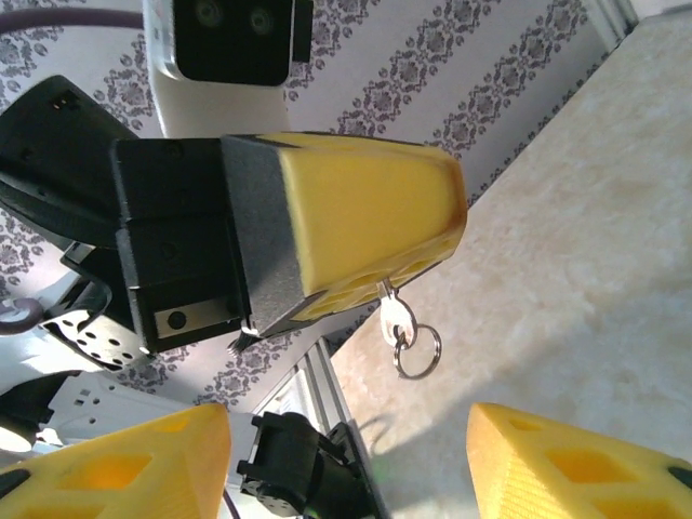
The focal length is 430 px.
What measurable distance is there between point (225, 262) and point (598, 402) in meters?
0.355

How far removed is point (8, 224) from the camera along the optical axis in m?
0.576

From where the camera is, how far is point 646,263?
0.402 meters

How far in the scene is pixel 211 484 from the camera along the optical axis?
8.2 centimetres

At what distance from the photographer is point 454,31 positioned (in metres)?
0.653

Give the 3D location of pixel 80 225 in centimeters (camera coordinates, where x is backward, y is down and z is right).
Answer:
(-19.1, -1.8, -12.0)

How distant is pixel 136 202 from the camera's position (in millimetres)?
125

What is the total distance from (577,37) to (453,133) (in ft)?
0.858

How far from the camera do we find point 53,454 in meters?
0.069

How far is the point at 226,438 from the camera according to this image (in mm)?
92

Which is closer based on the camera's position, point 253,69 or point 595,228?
point 253,69

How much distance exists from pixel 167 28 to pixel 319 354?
664 mm

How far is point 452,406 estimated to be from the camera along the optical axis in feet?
1.544

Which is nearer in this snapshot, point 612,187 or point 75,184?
point 75,184

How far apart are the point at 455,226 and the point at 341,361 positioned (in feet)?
2.023

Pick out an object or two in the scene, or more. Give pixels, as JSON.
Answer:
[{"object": "key", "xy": [394, 317]}]

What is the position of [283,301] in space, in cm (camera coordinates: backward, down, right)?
(-10.8, 0.9, -1.6)
